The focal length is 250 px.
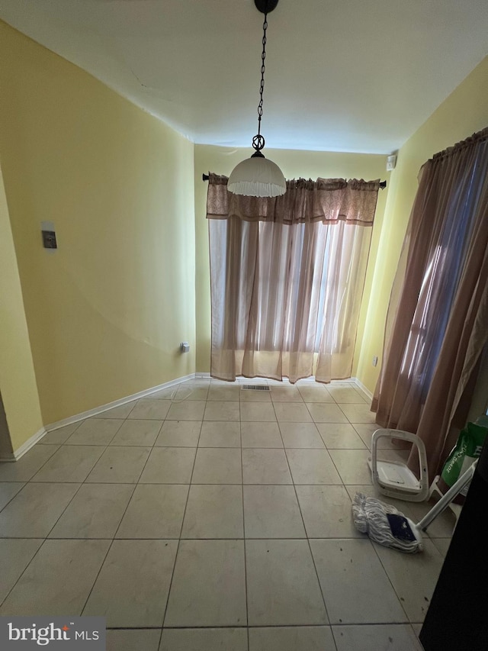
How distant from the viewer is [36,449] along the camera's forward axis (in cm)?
179

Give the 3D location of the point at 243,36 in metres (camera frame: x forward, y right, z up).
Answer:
(1.36, 0.00, 1.57)

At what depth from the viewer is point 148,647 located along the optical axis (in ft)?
3.00

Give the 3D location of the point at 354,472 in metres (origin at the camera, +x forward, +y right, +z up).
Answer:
(1.73, 0.76, -1.01)

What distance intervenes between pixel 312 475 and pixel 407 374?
1.04 meters

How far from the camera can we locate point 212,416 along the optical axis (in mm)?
2281

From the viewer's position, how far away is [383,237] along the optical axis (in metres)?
2.59

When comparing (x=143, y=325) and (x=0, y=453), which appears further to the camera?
(x=143, y=325)

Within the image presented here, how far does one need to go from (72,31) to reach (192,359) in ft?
8.42

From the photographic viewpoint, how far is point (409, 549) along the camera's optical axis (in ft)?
4.09

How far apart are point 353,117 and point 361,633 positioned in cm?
302

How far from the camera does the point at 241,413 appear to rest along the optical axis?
2.34 metres

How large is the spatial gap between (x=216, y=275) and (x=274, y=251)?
637mm

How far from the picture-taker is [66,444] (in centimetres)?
186

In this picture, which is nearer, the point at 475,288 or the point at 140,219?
the point at 475,288

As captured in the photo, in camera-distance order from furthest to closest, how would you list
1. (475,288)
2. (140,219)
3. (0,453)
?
(140,219) → (0,453) → (475,288)

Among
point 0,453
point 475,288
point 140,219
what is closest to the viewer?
point 475,288

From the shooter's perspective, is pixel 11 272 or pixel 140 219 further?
pixel 140 219

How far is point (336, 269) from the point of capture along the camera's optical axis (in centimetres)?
255

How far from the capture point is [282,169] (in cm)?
249

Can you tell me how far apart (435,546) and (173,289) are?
2578mm

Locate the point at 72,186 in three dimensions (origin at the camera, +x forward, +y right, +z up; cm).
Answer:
(174, -120, 97)

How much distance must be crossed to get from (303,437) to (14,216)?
2.55 meters
